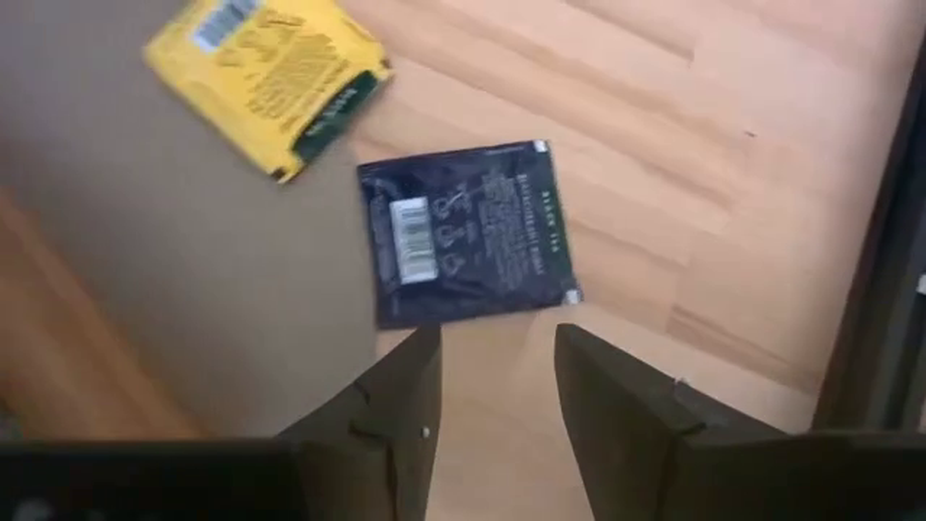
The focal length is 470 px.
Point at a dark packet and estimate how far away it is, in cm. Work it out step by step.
Pixel: (465, 212)
Edge pixels: (373, 247), (563, 220)
Apparent span = sqrt((563 - 373)^2 + (247 - 220)^2) = 192 px
True span: about 7.5 cm
Depth = focal length * true span / apparent span = 470 * 7.5 / 192 = 18.4 cm
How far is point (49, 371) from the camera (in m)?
0.157
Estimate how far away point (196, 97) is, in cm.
17.8
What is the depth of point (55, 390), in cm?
15.6
